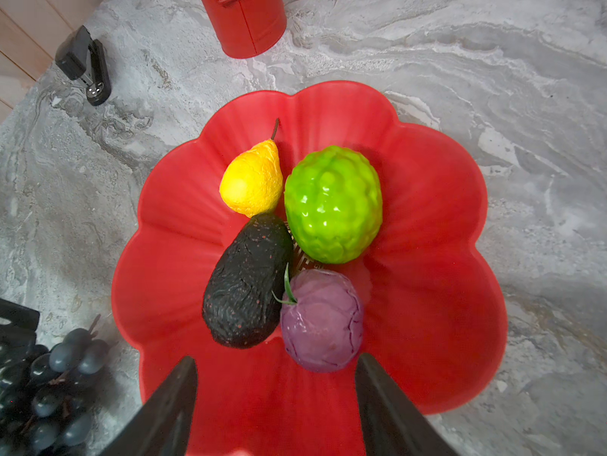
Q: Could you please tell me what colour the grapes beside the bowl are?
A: The grapes are very dark, almost black.
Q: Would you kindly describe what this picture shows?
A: Several artificial-looking fruits and vegetables sit in a large dish with a wavy rim on a marbled surface, with a bunch of grapes nearby and two gripper fingers at the bottom edge.
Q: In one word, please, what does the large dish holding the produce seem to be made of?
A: Plastic
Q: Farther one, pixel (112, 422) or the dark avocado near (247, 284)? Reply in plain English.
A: Pixel (112, 422), by depth.
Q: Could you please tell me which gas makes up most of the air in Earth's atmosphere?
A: Nitrogen makes up most of the air in Earth's atmosphere.
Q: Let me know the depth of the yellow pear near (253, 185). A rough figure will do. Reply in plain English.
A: It's 190 millimeters away.
